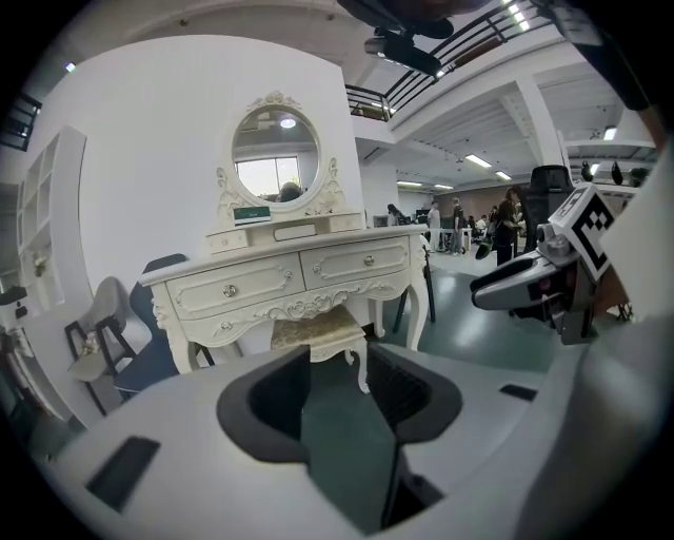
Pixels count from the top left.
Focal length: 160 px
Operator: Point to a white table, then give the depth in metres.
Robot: (x=285, y=280), 0.329 m
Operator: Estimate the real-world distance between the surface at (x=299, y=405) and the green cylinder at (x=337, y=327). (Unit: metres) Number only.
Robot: Not found.
